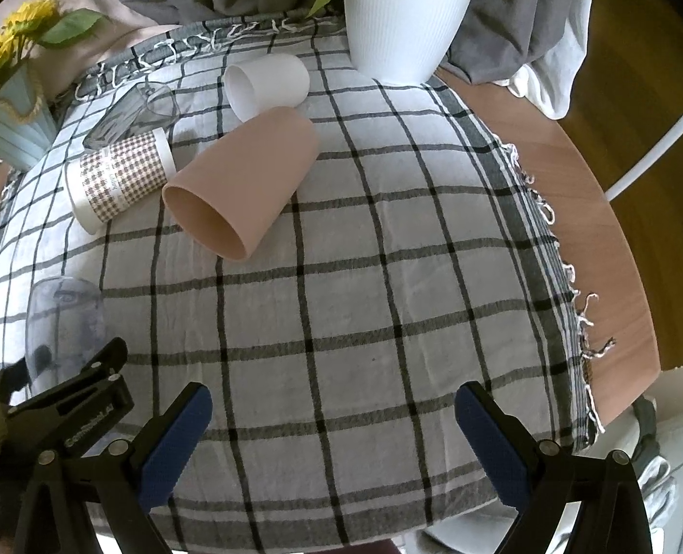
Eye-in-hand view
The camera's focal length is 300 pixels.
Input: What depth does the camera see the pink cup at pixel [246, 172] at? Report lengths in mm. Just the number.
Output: 159
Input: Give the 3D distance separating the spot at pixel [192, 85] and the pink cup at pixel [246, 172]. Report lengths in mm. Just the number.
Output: 262
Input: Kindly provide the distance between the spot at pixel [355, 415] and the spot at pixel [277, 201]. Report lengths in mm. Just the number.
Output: 144
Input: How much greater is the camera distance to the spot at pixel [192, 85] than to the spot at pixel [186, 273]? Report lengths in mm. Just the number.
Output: 88
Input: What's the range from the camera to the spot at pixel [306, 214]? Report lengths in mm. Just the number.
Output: 222
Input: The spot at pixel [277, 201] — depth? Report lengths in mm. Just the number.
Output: 182
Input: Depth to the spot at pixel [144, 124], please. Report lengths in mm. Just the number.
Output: 249
